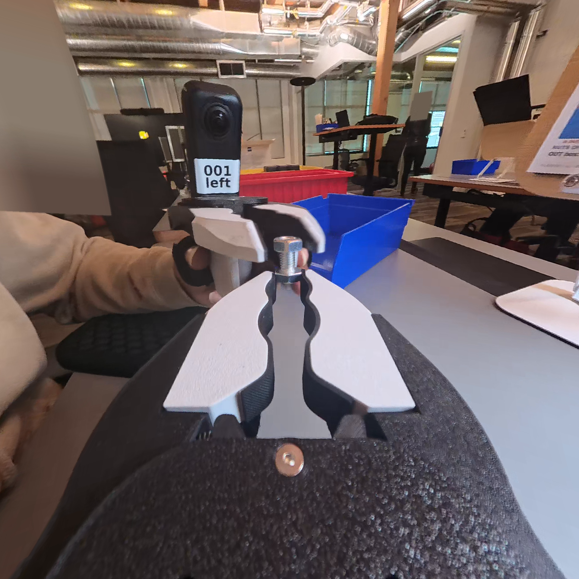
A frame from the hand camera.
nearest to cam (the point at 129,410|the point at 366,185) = point at 129,410
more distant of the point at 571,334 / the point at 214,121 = point at 571,334
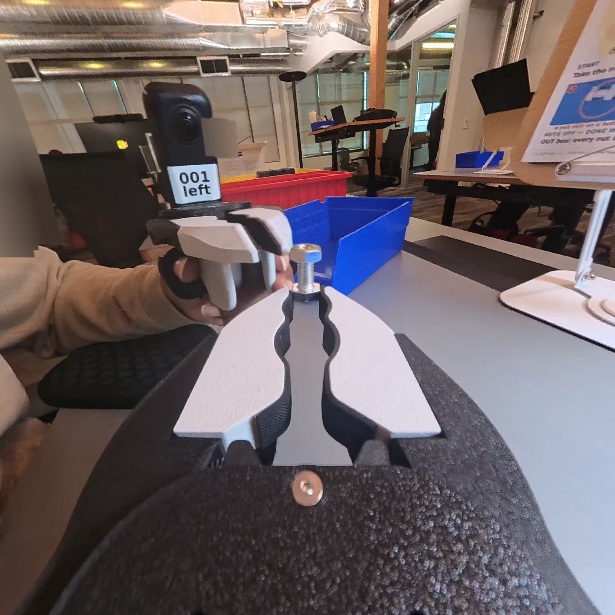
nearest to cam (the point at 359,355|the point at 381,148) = point at 359,355
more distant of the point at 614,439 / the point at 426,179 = point at 426,179
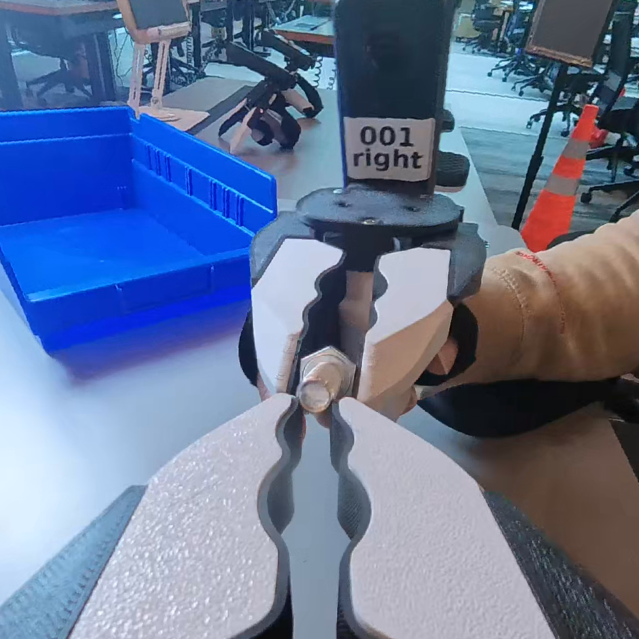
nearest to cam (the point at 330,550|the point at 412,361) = point at 412,361
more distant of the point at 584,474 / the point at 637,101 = point at 637,101
